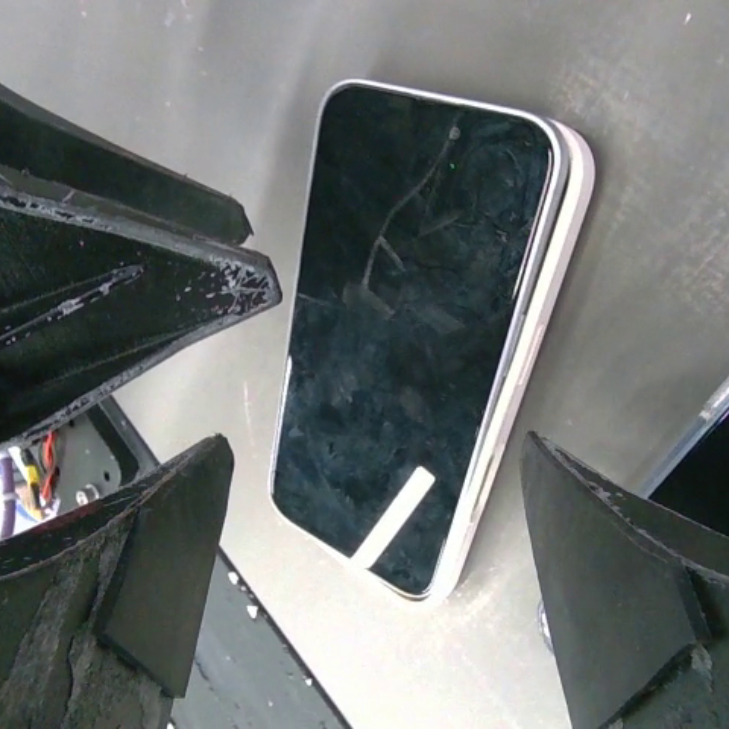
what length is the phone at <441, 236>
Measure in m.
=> It's 0.143 meters long.
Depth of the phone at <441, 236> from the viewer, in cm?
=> About 15.3 centimeters.
